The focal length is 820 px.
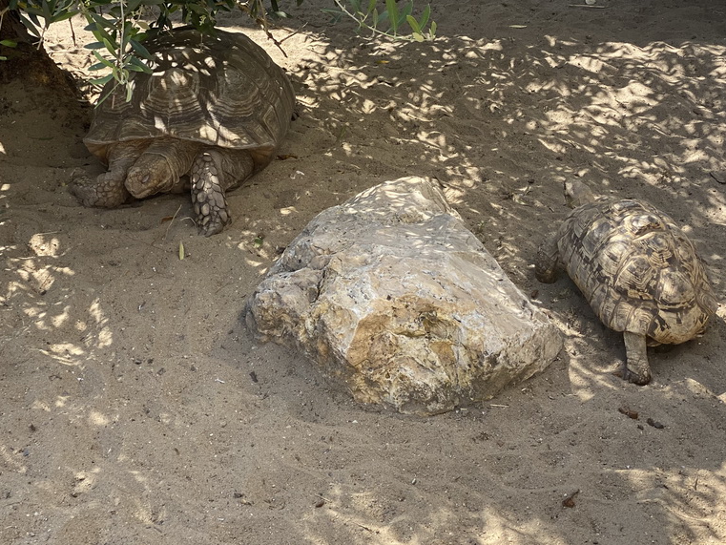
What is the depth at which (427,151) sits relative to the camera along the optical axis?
5.45 meters

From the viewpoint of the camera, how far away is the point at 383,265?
3556 mm

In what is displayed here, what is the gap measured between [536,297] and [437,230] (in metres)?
0.74

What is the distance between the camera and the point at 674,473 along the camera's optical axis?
3.26m

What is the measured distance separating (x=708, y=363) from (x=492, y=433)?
1207mm

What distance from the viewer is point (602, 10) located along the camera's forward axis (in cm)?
699

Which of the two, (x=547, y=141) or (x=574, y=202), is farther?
(x=547, y=141)

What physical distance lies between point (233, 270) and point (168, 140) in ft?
3.68

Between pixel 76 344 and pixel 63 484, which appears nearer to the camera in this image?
pixel 63 484

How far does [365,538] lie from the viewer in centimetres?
302

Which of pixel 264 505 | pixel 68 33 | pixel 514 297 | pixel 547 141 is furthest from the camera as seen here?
pixel 68 33

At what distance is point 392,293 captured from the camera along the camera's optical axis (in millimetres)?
3468

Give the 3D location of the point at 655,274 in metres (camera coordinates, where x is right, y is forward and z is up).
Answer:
(1.37, 3.80, -0.01)

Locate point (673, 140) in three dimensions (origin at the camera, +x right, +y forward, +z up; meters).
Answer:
(2.09, 5.44, 0.89)

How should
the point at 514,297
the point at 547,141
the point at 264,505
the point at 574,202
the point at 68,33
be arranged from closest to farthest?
the point at 264,505, the point at 514,297, the point at 574,202, the point at 547,141, the point at 68,33

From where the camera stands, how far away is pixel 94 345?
12.9 feet

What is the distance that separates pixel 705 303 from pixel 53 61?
4.70 meters

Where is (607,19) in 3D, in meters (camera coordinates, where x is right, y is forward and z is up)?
(2.07, 6.81, 2.14)

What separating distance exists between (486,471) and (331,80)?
3.86 meters

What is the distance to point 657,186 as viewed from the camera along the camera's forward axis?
16.7ft

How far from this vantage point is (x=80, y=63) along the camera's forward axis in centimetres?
633

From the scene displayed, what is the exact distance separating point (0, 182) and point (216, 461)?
8.59 feet
